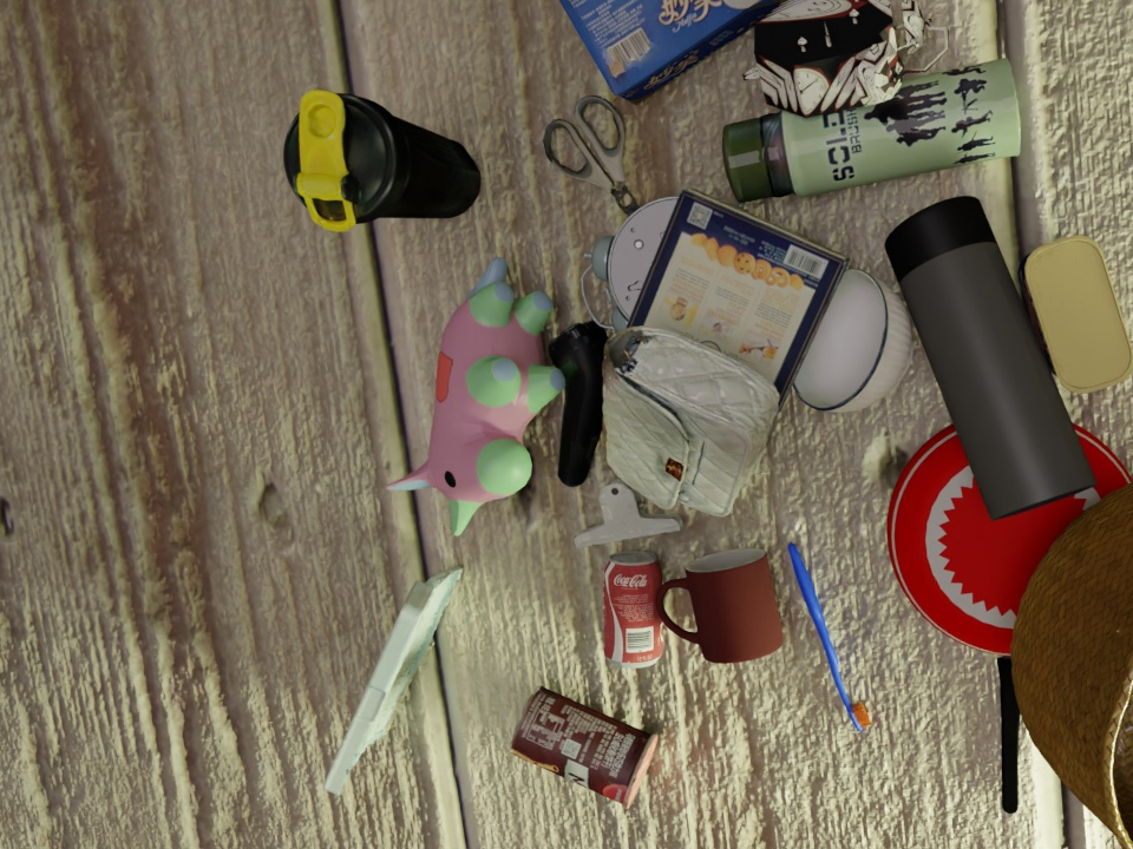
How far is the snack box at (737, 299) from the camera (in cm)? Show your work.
Edge pixels: (653, 259), (815, 332)
Real size parallel to the image plane ≈ 14.5 cm
Size in pixels = sqrt((815 - 653)^2 + (332 - 259)^2) = 178 px
Focal length ≈ 1080 px
Distance from the camera = focal length * real size / size in pixels = 1080 * 14.5 / 178 = 88.0 cm
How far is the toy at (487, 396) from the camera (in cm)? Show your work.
Edge pixels: (541, 291), (454, 534)
Real size parallel to the image plane ≈ 23.0 cm
Size in pixels = sqrt((541 - 454)^2 + (534 - 291)^2) = 258 px
Distance from the camera = focal length * real size / size in pixels = 1080 * 23.0 / 258 = 96.3 cm
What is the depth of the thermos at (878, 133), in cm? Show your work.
Edge pixels: (722, 161), (1019, 103)
Real size parallel to the image plane ≈ 24.4 cm
Size in pixels = sqrt((1019 - 722)^2 + (161 - 103)^2) = 303 px
Distance from the camera = focal length * real size / size in pixels = 1080 * 24.4 / 303 = 87.0 cm
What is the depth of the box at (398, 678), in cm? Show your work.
Edge pixels: (439, 574), (339, 794)
Real size parallel to the image plane ≈ 22.2 cm
Size in pixels = sqrt((439 - 339)^2 + (794 - 574)^2) = 242 px
Distance from the camera = focal length * real size / size in pixels = 1080 * 22.2 / 242 = 99.1 cm
